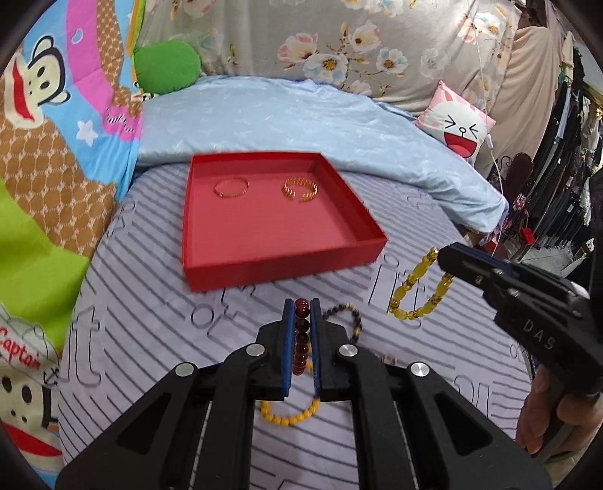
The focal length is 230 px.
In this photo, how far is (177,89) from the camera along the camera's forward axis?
691mm

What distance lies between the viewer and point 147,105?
539 millimetres

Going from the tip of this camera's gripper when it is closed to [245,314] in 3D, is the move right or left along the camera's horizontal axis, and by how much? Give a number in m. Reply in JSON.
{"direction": "left", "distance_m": 0.059}

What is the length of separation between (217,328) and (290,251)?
0.447ft

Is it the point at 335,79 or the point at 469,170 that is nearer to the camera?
the point at 469,170

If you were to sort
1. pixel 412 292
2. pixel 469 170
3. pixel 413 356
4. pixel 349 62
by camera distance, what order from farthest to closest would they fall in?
pixel 349 62
pixel 469 170
pixel 412 292
pixel 413 356

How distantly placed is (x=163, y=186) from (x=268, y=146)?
21.7cm

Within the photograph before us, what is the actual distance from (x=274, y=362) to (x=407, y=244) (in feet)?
1.13

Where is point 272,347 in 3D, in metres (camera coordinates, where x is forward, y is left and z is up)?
(0.078, 0.011, -0.037)

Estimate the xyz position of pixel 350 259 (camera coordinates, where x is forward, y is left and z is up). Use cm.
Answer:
(28.3, -6.1, -1.8)

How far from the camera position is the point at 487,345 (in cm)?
24.5

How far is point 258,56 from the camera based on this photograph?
0.81 m

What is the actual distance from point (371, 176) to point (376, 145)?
0.502 feet

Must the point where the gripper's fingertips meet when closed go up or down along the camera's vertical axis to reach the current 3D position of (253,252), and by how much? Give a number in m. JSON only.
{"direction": "up", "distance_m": 0.025}

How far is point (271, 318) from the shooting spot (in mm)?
237

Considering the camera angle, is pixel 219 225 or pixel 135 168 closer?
pixel 219 225

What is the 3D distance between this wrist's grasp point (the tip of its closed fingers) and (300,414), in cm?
12.8

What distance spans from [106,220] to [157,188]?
0.11 metres

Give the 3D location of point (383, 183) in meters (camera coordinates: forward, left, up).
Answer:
(0.487, -0.185, 0.139)

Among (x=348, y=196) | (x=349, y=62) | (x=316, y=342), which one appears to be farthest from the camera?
(x=349, y=62)

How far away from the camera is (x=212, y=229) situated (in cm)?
30.2

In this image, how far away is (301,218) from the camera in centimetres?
35.2

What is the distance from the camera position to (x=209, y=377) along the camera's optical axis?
0.06m

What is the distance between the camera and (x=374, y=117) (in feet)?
2.70

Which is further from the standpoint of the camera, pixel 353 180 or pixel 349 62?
pixel 349 62

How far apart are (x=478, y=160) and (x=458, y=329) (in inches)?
51.34

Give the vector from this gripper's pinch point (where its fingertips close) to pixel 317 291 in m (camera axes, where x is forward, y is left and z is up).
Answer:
(0.139, -0.019, -0.020)
